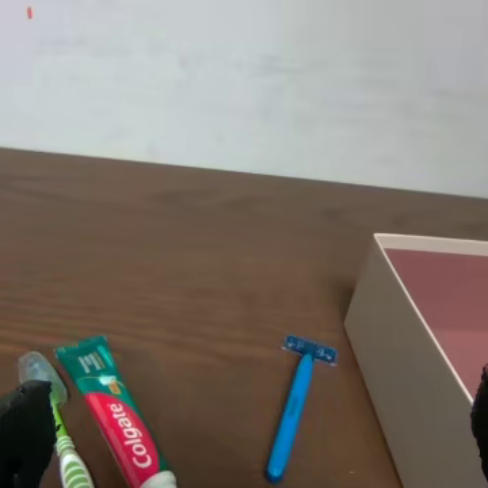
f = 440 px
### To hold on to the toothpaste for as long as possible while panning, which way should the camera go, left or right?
left

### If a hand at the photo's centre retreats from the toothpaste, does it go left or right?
right

